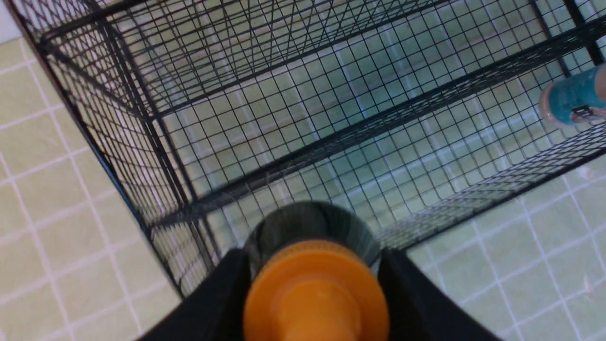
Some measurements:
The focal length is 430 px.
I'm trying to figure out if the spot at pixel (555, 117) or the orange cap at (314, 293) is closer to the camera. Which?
The orange cap at (314, 293)
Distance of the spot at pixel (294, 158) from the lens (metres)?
0.230 m
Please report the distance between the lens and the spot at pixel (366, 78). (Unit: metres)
0.368 m
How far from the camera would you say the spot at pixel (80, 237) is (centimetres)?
33.9 cm
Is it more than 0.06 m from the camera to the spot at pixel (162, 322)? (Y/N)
Y
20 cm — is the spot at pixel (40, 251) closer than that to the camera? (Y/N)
N
